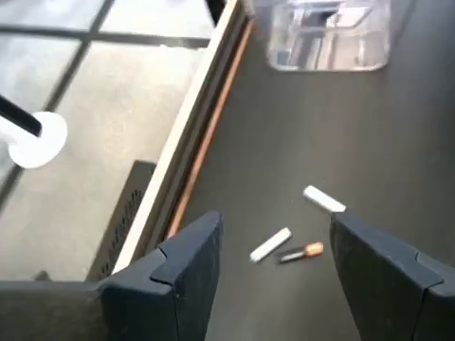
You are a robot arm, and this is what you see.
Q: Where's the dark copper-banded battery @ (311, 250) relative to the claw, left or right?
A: right
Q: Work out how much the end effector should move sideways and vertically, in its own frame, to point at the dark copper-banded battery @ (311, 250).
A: 0.048 meters right and 0.116 meters down
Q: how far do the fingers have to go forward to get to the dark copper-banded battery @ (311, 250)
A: around 0.156 meters
